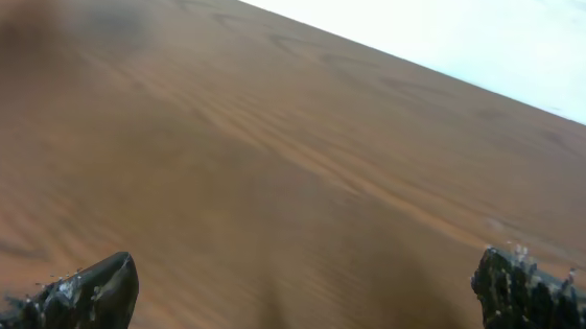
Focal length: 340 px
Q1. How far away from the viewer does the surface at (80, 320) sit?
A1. 73 millimeters.

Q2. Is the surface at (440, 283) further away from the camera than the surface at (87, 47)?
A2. No.

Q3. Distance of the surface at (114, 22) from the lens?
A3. 487 millimeters.

